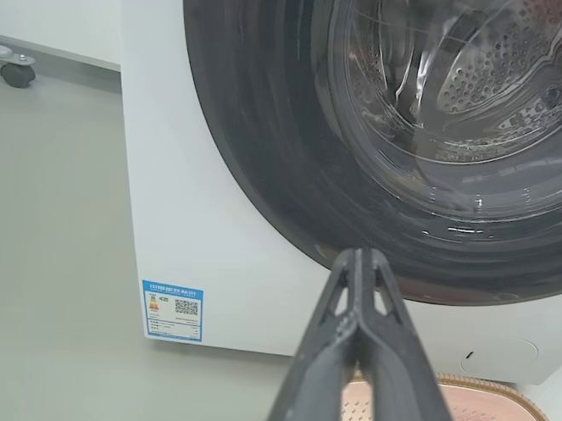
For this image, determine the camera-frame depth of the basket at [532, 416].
about 385 mm
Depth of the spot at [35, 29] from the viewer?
about 855 mm
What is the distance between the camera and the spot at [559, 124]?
about 341 mm
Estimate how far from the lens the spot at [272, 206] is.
about 346 mm
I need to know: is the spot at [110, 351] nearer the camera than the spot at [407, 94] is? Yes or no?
no
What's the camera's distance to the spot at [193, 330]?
about 519 mm
